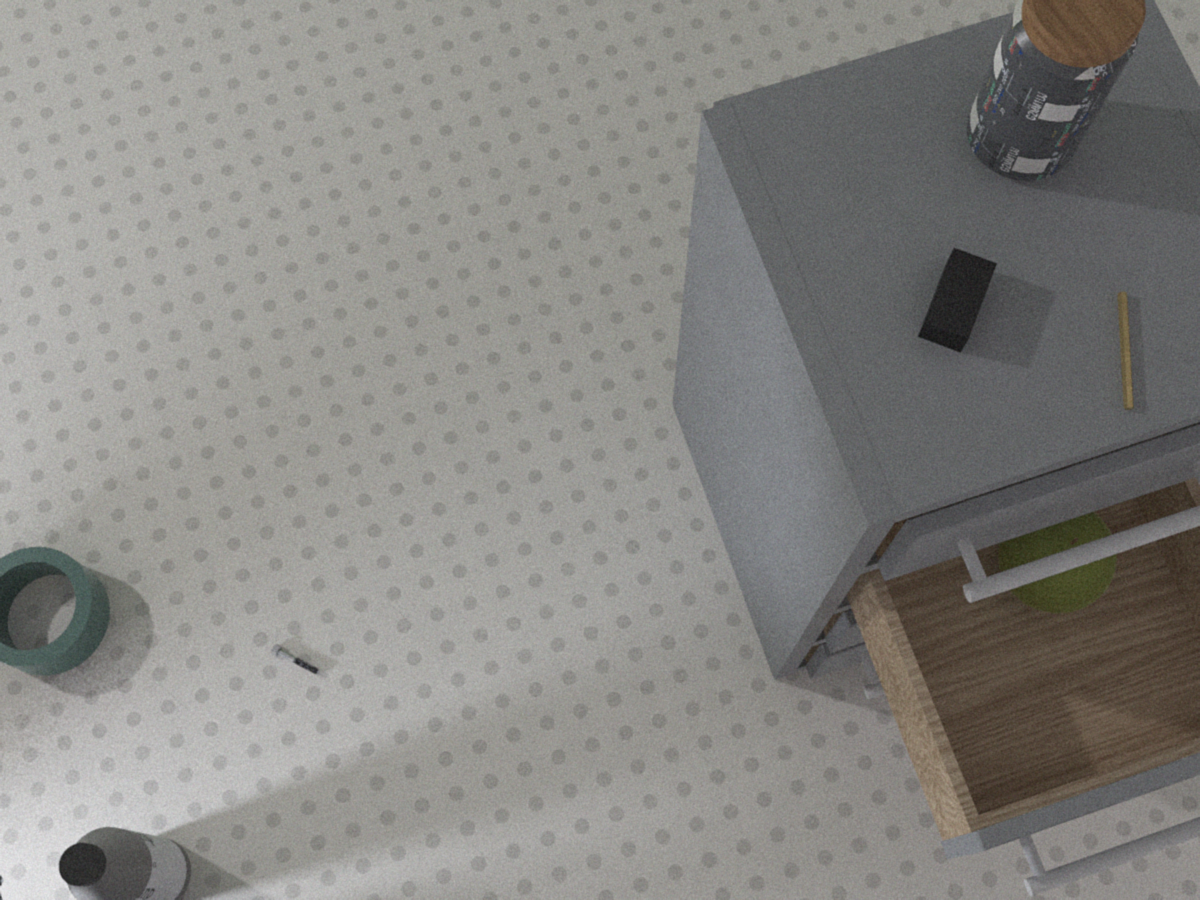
Input: Estimate the distance from the camera to pixel (859,46). Reply in plain English.
Output: In this image, the depth of pixel (859,46) is roughly 5 feet.
Input: From the block at pixel (957,300), how far is pixel (30,656)? Reply in plain English.
Output: distance from the block at pixel (957,300) to pixel (30,656) is roughly 3 feet
Input: Next, the distance between pixel (621,685) and the bolt at pixel (293,659). Reply in plain English.
Output: The Euclidean distance from pixel (621,685) to the bolt at pixel (293,659) measures 1 foot.
Input: please estimate depth for the bolt at pixel (293,659)
Reply in plain English.
Output: The distance from the camera to the bolt at pixel (293,659) is 4 feet.
Input: Can you tell me which is farther away, the block at pixel (957,300) or pixel (488,761)? Reply in plain English.
Output: Of the block at pixel (957,300) and pixel (488,761), the more remote from the camera is pixel (488,761).
Input: which is deeper pixel (1008,687) or pixel (1039,106)
Reply in plain English.
Output: Looking at pixel (1008,687) and pixel (1039,106), the one further back is pixel (1008,687).
Input: Camera distance of pixel (621,685)? Reply in plain English.
Output: The distance from the camera to pixel (621,685) is 4 feet.
